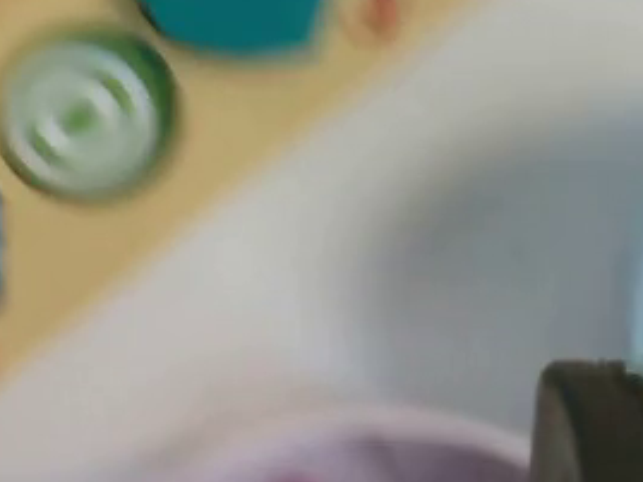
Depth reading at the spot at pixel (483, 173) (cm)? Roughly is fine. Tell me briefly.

Roughly 27 centimeters.

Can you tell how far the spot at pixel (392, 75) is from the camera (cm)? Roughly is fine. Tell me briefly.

Around 27 centimeters.

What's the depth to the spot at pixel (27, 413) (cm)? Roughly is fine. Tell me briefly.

Roughly 27 centimeters from the viewpoint.

